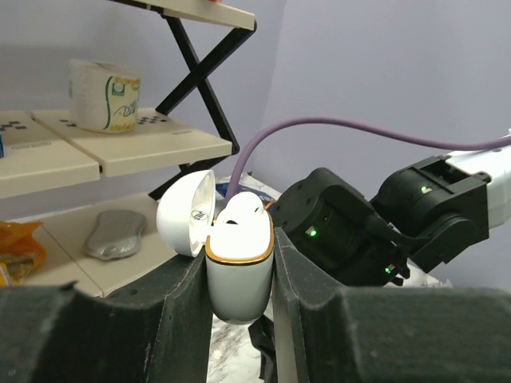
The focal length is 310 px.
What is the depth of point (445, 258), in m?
0.247
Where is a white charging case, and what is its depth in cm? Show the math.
Location: (238, 243)
Endpoints: (182, 177), (268, 301)
Size in pixels = √((268 - 182)² + (301 - 177)²) = 151 px
Actual size ≈ 5.1 cm
Distance from the camera = focal length × actual size / size in pixels = 310 × 5.1 / 151 = 10.5 cm
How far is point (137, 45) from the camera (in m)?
0.630
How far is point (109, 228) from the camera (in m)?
0.574
